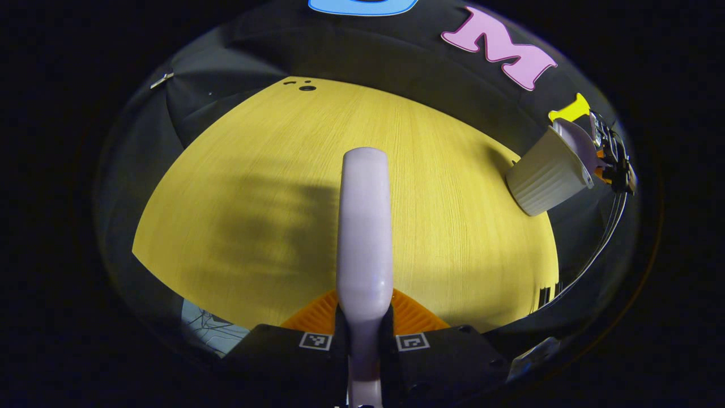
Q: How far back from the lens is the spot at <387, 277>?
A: 0.10 m
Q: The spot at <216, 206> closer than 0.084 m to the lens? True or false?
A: false
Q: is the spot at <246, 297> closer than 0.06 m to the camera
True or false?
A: false
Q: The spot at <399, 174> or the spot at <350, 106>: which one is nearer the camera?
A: the spot at <399, 174>
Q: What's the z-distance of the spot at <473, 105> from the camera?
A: 0.42 m
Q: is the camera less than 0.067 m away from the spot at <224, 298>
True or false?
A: false
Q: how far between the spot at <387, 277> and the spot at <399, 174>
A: 0.21 m
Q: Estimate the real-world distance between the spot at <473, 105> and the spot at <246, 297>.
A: 0.74 m
